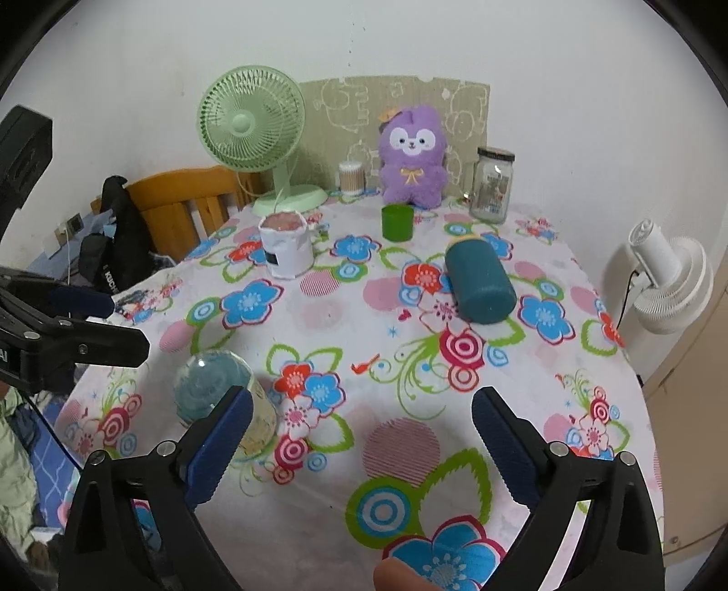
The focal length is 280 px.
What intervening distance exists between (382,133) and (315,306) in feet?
1.369

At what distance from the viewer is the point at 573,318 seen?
28.3 centimetres

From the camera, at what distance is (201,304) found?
0.342m

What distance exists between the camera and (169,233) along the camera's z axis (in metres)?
0.804

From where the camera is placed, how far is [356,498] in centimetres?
16.7

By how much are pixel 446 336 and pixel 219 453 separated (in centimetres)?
24.4

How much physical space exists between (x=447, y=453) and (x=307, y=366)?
0.149 metres

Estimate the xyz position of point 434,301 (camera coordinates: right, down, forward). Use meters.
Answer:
(0.084, -0.011, 0.320)

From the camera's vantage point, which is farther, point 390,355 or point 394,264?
point 394,264

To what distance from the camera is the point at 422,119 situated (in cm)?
46.8

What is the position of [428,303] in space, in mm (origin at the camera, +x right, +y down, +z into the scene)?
(77, -9, 318)

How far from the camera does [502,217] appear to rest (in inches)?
18.38

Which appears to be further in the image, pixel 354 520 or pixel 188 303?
pixel 188 303

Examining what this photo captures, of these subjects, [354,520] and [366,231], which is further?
[366,231]

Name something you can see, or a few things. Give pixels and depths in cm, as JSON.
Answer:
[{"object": "cup", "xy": [213, 386], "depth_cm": 16.4}]

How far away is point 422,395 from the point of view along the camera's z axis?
231 mm

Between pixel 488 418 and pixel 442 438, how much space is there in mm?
123

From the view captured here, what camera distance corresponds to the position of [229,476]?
17.7cm
